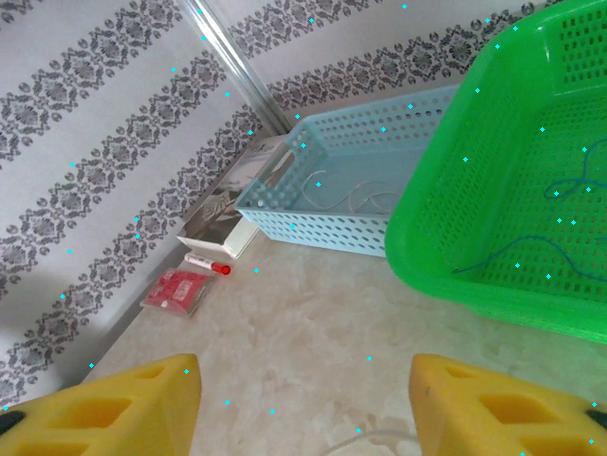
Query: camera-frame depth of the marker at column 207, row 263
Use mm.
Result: approx. 619 millimetres
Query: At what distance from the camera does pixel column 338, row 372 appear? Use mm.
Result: approx. 363 millimetres
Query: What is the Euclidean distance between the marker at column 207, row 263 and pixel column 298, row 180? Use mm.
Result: approx. 203 millimetres
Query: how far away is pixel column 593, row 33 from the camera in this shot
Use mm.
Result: approx. 388 millimetres
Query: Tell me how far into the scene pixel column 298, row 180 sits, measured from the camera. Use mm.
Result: approx. 615 millimetres
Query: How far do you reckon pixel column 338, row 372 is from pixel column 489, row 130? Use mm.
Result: approx. 295 millimetres
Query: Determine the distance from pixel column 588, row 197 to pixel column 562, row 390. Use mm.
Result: approx. 178 millimetres
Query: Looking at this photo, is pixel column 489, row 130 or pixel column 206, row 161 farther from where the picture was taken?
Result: pixel column 206, row 161
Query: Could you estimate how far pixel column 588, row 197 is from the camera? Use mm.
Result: approx. 333 millimetres
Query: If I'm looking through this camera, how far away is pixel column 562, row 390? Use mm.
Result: approx. 256 millimetres
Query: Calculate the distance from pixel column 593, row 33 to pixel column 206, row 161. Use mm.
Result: approx. 650 millimetres
